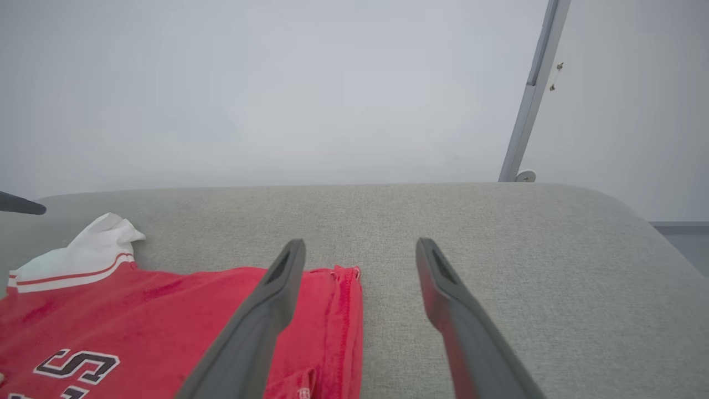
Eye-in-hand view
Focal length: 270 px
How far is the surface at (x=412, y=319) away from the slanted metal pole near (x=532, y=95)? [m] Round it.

0.51 meters

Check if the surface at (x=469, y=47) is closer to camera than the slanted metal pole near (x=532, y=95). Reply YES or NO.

YES

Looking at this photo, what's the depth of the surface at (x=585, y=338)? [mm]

216 millimeters

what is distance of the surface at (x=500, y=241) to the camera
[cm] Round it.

31 centimeters

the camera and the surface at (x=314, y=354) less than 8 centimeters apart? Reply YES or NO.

NO

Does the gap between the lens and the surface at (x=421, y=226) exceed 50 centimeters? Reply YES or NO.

NO

